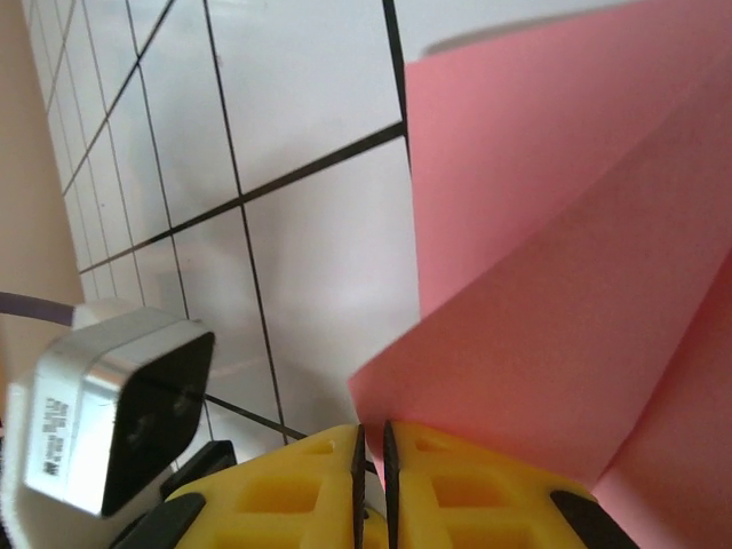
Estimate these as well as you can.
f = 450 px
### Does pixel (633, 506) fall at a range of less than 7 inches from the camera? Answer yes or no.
yes

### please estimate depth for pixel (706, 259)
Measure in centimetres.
~6.3 centimetres

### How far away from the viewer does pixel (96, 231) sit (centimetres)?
~44.6 centimetres

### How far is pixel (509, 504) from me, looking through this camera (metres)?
~0.063 metres

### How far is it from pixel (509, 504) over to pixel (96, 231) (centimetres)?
~48.6 centimetres

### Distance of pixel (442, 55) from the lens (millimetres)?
~100 millimetres

